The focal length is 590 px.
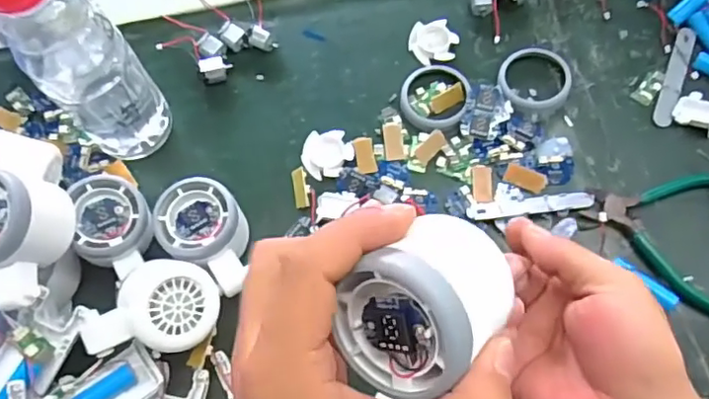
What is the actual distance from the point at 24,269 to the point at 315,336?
25.4 centimetres

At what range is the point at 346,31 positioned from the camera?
517mm

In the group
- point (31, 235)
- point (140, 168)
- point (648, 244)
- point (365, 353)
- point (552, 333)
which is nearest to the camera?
point (365, 353)

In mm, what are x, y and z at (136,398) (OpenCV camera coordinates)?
(-149, 136, 402)

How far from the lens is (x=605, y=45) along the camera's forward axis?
50.0 cm

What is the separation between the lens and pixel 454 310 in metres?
0.20

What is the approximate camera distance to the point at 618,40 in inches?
19.76

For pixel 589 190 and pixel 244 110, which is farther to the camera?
pixel 244 110

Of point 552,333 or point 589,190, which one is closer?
point 552,333

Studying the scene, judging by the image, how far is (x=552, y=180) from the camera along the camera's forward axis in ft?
1.50

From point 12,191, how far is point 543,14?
0.43 m

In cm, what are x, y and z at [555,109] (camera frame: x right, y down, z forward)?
(16.4, -7.4, 48.0)

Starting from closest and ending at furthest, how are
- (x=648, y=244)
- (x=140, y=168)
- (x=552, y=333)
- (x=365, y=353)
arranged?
(x=365, y=353) → (x=552, y=333) → (x=648, y=244) → (x=140, y=168)

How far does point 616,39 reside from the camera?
0.50 metres

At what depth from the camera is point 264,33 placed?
50.2 cm

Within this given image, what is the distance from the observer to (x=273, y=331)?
0.20m

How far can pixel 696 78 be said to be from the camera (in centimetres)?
48.4

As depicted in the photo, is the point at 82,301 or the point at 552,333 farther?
the point at 82,301

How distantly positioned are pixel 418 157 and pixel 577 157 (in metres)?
0.12

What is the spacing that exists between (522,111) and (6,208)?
37.7 cm

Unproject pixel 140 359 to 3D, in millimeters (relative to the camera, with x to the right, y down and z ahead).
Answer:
(-148, 111, 409)

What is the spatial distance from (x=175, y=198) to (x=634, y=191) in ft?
1.14

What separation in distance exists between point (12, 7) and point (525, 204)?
355mm
